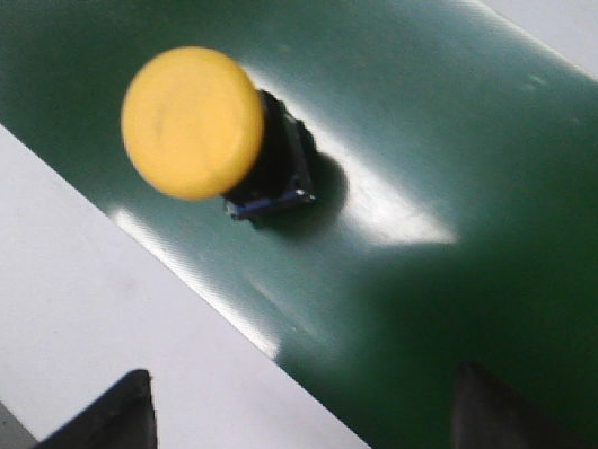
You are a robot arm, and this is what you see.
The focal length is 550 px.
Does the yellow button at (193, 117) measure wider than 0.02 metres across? Yes
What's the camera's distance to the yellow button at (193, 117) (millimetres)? Its depth is about 136 millimetres.
